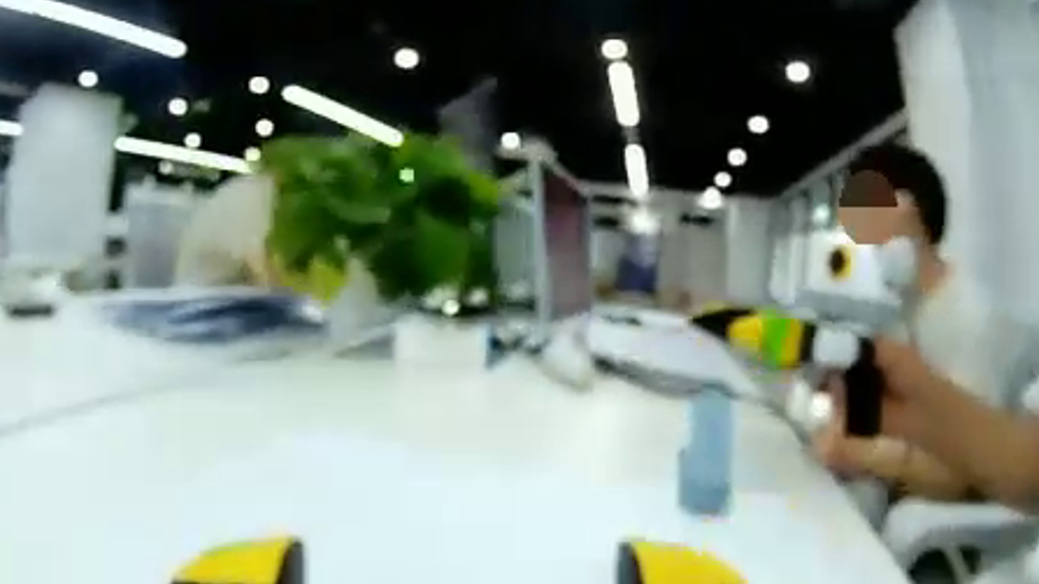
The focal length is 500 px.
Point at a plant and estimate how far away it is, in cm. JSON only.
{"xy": [410, 212], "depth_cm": 50.5}
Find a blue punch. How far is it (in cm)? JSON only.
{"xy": [707, 445], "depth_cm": 22.8}
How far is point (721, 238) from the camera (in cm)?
564.7
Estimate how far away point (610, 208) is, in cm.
612.7
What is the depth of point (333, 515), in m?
0.202
